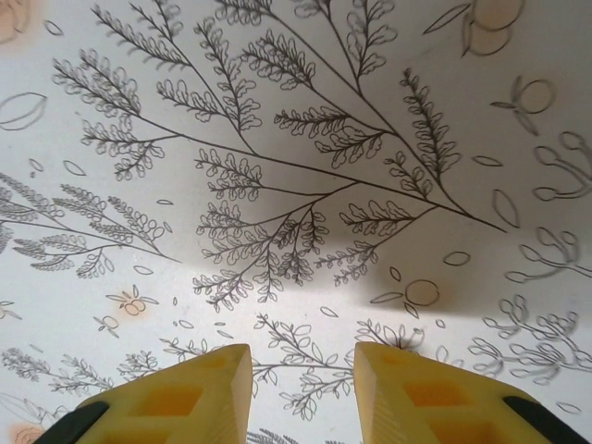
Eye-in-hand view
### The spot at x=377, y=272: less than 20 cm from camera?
Yes

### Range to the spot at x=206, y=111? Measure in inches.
3.6

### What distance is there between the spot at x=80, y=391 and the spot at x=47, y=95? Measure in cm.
12.3

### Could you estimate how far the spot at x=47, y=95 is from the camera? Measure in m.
0.098

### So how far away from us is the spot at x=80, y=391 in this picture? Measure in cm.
15.3

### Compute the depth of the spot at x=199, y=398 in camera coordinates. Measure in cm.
6.6

